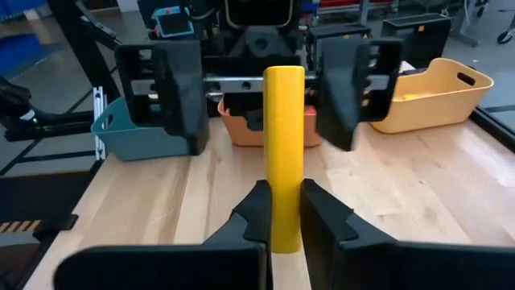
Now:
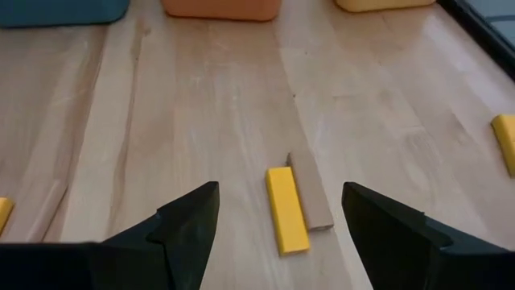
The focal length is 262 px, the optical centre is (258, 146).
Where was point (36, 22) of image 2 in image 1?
[143, 157]
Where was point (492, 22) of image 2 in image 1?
out of view
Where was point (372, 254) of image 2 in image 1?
on the gripper
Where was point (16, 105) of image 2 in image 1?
[125, 223]
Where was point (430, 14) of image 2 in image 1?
[463, 131]
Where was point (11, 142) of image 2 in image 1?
hidden
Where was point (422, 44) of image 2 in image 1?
[460, 160]
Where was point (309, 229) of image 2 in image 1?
out of view
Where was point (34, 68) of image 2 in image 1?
[139, 192]
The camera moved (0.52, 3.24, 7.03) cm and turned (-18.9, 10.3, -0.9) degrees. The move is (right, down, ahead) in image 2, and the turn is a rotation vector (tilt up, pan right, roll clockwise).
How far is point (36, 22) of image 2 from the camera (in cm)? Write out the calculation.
Match in image 1: (143, 157)
Lens distortion: small
With the camera's turn undone = (143, 157) rotated by (18.9, -10.3, 0.9) degrees = (74, 62)
Disparity in y = 62 − 22 = 40 px
Pixels from centre = 62 − 146 = -84 px
Depth = (focal length × move down − pixels from centre × move ahead) / disparity = (262 × 3.24 − (-84) × 7.03) / 40 = (848.88 − (-590.52)) / 40 = 1439.4 / 40 = 36.0 cm
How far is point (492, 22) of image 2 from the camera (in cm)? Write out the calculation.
Match in image 1: out of view, so can't triangulate
Estimated depth ≈ 38.5 cm
